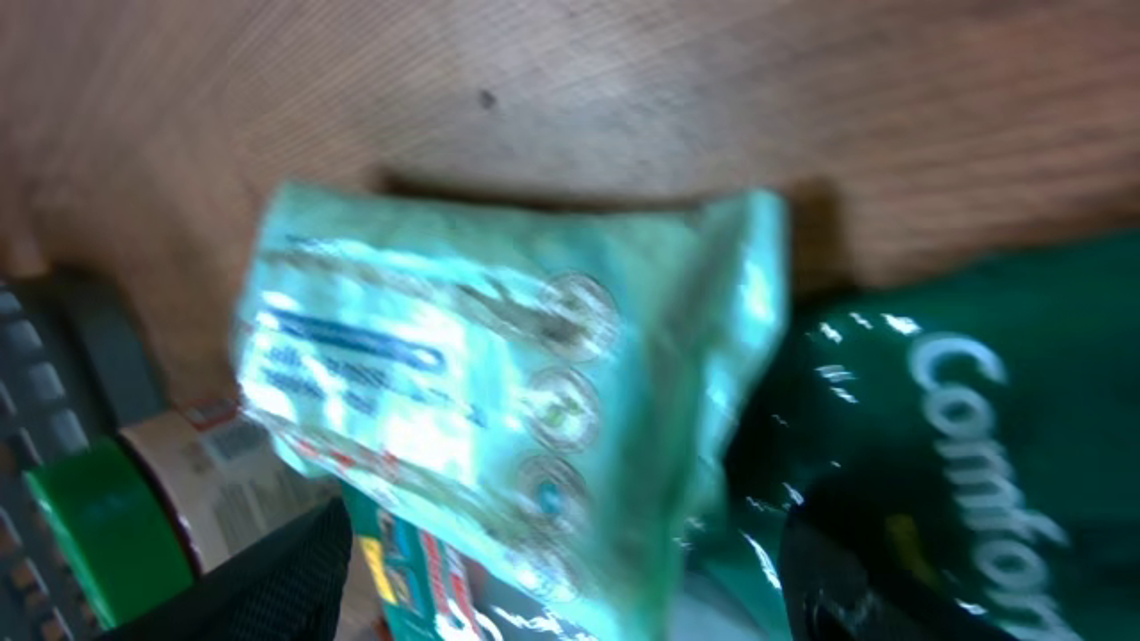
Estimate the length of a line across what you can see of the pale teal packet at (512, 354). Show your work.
Real span ~ 6.9 cm
Opposite edges: (509, 585), (515, 211)
Span in pixels = sqrt((515 - 509)**2 + (585 - 211)**2) = 374 px
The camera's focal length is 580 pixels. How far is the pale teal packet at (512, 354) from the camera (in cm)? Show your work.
Distance = focal length * real span / span in pixels = 580 * 6.9 / 374 = 10.7 cm
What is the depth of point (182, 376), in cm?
33.1
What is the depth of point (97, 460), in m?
0.18
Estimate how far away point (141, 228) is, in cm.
29.0
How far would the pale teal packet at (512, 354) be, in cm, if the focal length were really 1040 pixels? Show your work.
Distance = focal length * real span / span in pixels = 1040 * 6.9 / 374 = 19.2 cm
